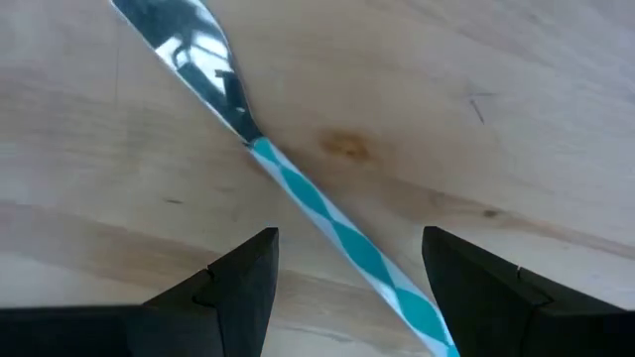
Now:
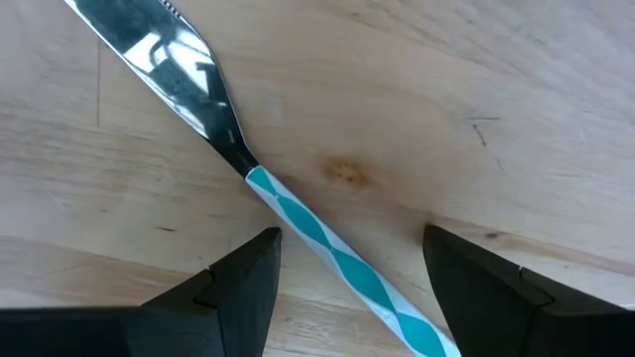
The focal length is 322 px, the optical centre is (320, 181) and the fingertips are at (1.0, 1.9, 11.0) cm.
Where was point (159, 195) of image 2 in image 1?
[168, 168]
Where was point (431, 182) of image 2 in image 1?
[430, 158]
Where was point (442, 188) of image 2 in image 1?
[440, 165]
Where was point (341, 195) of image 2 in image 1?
[342, 168]
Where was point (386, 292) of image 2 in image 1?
[386, 267]
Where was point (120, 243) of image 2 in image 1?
[130, 215]
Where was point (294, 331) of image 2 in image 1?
[296, 308]
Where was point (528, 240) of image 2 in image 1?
[527, 219]
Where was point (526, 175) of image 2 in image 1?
[524, 151]
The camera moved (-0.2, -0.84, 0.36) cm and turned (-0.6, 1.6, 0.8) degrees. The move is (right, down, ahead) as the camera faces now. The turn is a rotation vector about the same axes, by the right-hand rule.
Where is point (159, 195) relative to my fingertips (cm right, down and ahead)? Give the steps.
Match in image 1: (168, 168)
Lens distortion: small
Without the rotation = (168, 168) rotated by (0.6, -1.6, -0.8) degrees = (157, 167)
Shift in y = 167 - 195 = -28 px
Pixels from centre = 167 - 181 = -14 px
Depth = (focal length · move down - pixels from centre · move ahead) / shift = (322 · (-0.84) - (-14) · 0.36) / (-28) = (-270.48 - (-5.04)) / (-28) = -265.44 / (-28) = 9.5 cm
Right of the camera = (x - centre x) · depth / focal length = (159 - 320) · 9.5 / 322 = -4.8 cm
Down from the camera = (y - centre y) · depth / focal length = (195 - 181) · 9.5 / 322 = 0.4 cm
From the fingertips = (right, down, depth) - fingertips = (-4.8, 0.4, 9.5) - (1.0, 1.9, 11.0) = (-5.8, -1.5, -1.5) cm
Is that point where the fingertips would close? no
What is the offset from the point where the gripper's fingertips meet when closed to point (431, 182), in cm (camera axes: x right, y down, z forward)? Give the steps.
Match in image 1: (430, 158)
Lens distortion: small
Without the rotation = (430, 158) rotated by (0.6, -1.6, -0.8) degrees = (420, 153)
Shift in y = 153 - 182 = -29 px
Pixels from centre = 153 - 181 = -28 px
Depth = (focal length · move down - pixels from centre · move ahead) / shift = (322 · (-0.84) - (-28) · 0.36) / (-29) = (-270.48 - (-10.08)) / (-29) = -260.4 / (-29) = 9.0 cm
Right of the camera = (x - centre x) · depth / focal length = (431 - 320) · 9.0 / 322 = 3.1 cm
Down from the camera = (y - centre y) · depth / focal length = (182 - 181) · 9.0 / 322 = 0.0 cm
From the fingertips = (right, down, depth) - fingertips = (3.1, 0.0, 9.0) - (1.0, 1.9, 11.0) = (2.1, -1.9, -2.0) cm
Is that point where the fingertips would close? no
